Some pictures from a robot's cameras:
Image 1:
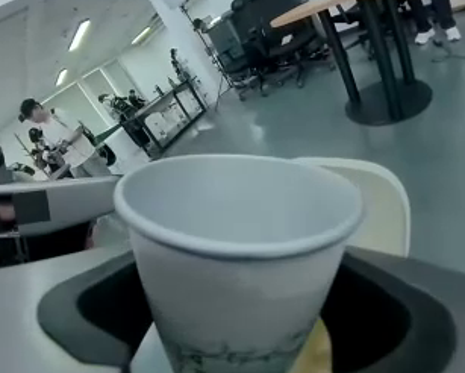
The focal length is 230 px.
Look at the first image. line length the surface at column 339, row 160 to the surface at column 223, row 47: 2.9 m
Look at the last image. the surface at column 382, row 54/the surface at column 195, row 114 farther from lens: The surface at column 195, row 114
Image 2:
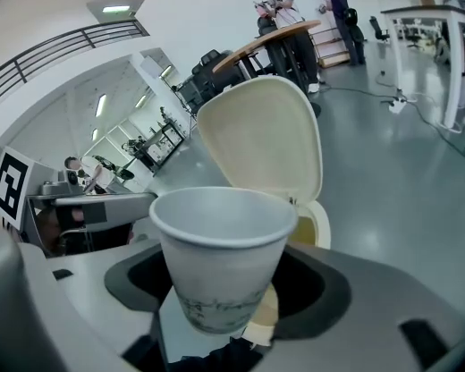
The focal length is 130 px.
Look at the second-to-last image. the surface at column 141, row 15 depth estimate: 4.4 m
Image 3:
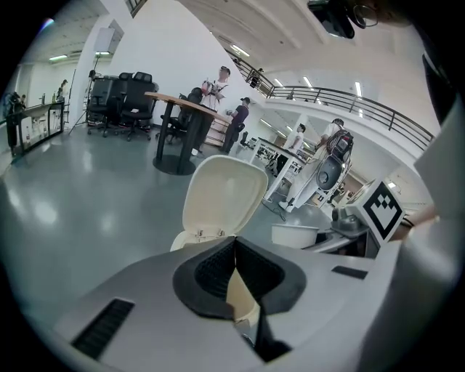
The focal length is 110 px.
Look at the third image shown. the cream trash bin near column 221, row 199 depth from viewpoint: 0.3 m
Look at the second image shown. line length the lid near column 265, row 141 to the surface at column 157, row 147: 3.0 m
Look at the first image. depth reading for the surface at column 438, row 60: 1.1 m
